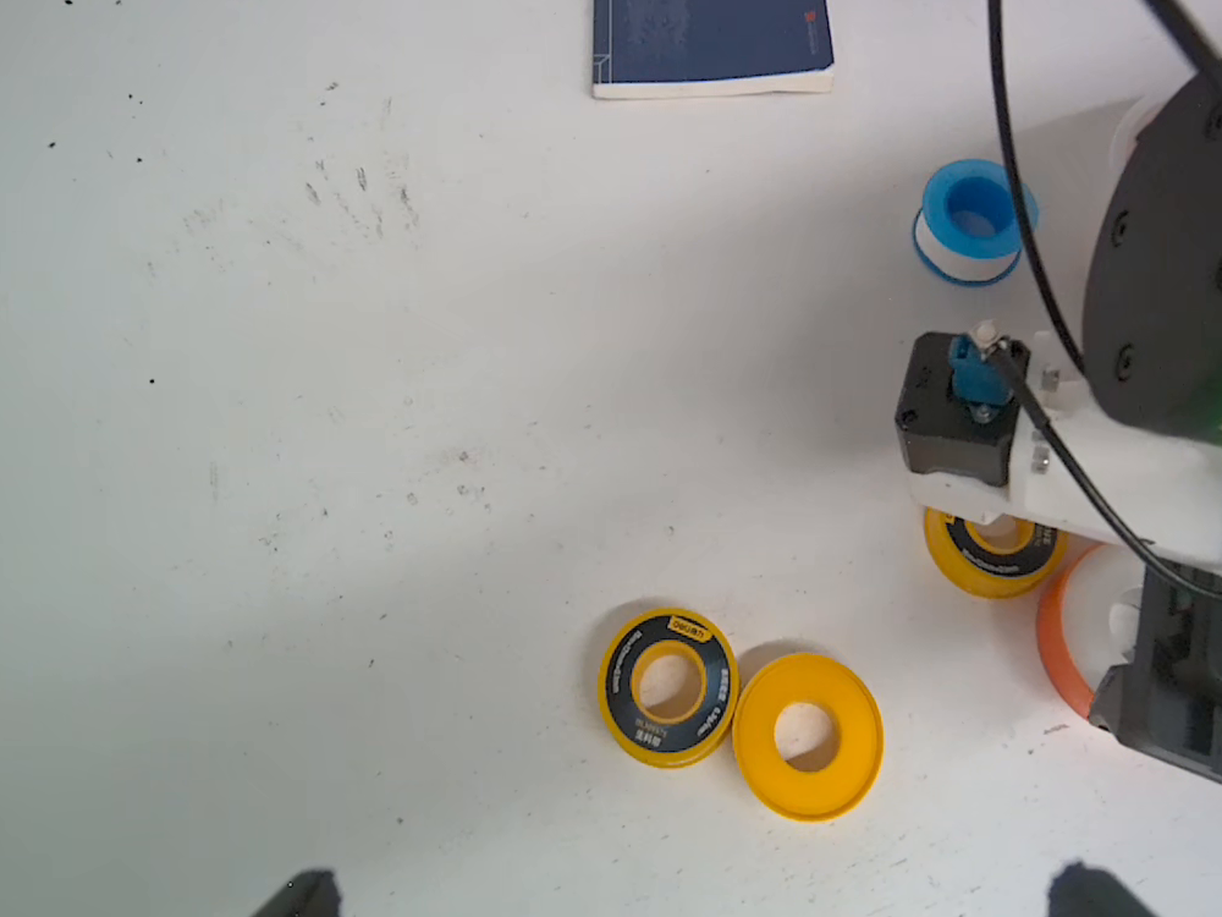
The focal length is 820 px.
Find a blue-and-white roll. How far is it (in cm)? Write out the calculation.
Pixel: (969, 240)
Edges: (950, 162), (977, 285)
Size in the image = √((977 − 950)² + (285 − 162)²) = 126 px
Real size ≈ 5.8 cm
Depth = focal length × real size / size in the image = 820 × 5.8 / 126 = 37.7 cm
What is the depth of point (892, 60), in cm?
45.2
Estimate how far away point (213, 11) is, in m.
0.463
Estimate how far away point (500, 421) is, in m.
0.371
